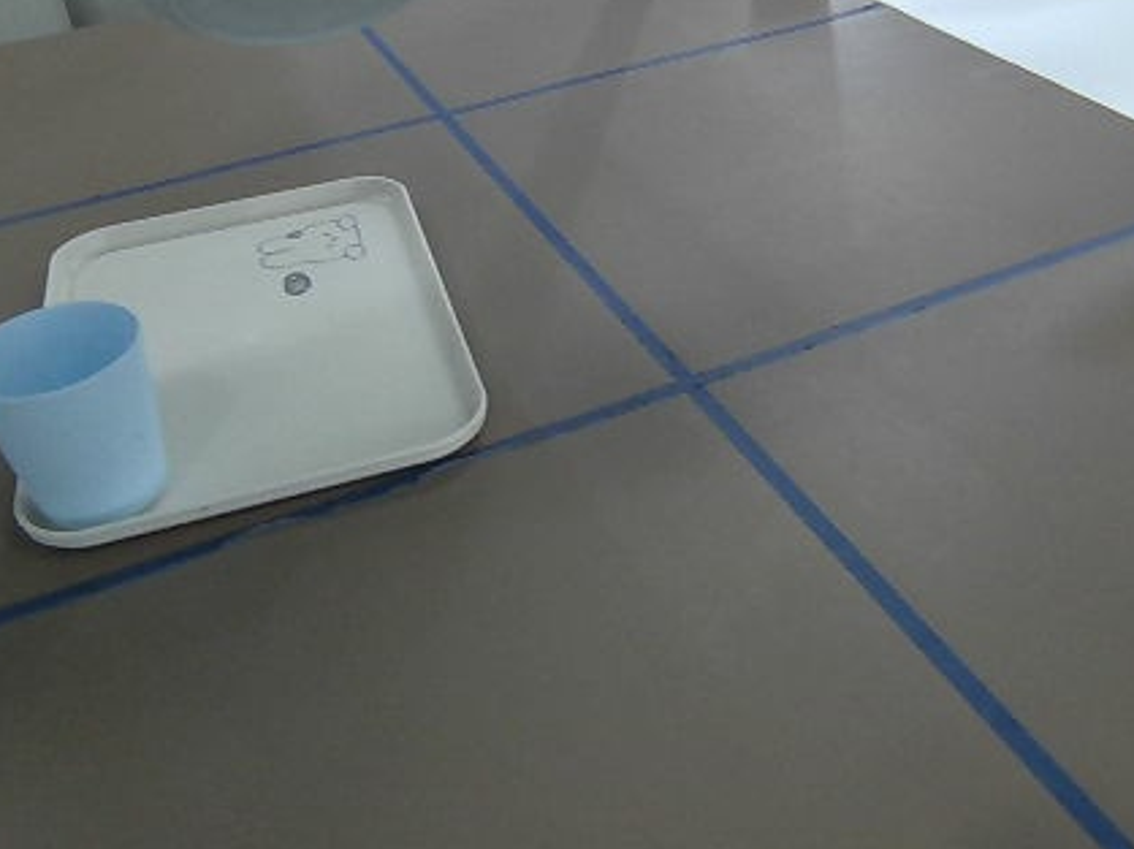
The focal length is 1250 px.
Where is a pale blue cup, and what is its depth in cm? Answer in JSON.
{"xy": [107, 462], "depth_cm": 55.5}
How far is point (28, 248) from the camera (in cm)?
82.1
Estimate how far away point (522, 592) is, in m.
0.521
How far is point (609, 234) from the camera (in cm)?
77.4
